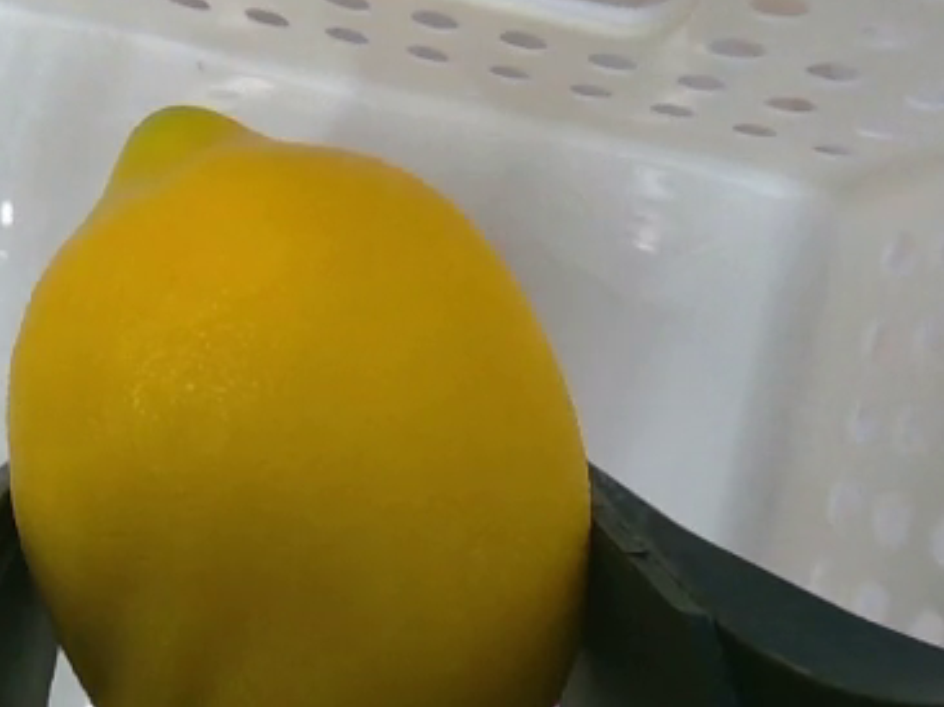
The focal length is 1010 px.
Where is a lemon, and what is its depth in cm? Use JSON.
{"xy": [297, 530], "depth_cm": 9.1}
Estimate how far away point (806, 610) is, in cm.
8.8
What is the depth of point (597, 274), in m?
0.199
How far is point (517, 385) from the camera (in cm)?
10.1
